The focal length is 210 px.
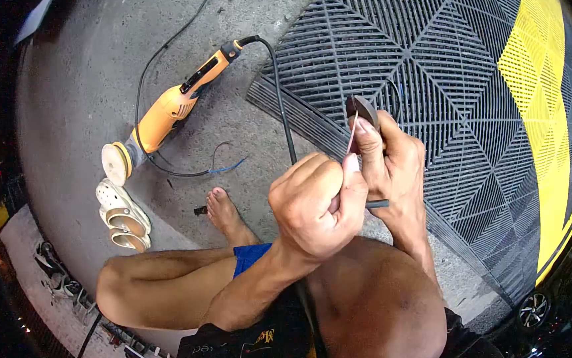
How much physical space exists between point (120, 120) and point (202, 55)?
13.39 inches

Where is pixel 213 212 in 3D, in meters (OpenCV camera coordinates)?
(-0.183, 0.085, 0.491)

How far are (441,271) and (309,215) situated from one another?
778 millimetres

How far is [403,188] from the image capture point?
15.8 cm

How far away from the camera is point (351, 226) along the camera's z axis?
144 mm

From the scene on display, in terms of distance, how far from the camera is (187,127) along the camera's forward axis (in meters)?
0.424

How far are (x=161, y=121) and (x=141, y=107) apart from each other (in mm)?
176

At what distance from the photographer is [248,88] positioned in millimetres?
365

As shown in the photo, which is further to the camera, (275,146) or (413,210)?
(275,146)

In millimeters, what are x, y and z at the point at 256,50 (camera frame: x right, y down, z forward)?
(-59, -243, 334)

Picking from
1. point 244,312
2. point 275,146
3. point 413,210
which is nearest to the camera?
point 413,210

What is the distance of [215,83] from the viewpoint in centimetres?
37.0

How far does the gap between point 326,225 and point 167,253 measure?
1.056 feet

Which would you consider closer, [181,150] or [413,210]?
[413,210]

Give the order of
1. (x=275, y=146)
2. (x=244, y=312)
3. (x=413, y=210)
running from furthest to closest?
(x=275, y=146)
(x=244, y=312)
(x=413, y=210)

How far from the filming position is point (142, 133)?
13.91 inches

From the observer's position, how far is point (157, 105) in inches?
12.81

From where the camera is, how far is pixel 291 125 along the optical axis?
384 millimetres

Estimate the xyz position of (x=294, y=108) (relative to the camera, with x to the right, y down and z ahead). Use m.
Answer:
(0.015, -0.131, 0.364)

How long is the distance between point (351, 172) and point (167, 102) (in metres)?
0.351

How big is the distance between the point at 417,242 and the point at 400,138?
0.114m

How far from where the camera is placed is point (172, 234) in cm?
58.8
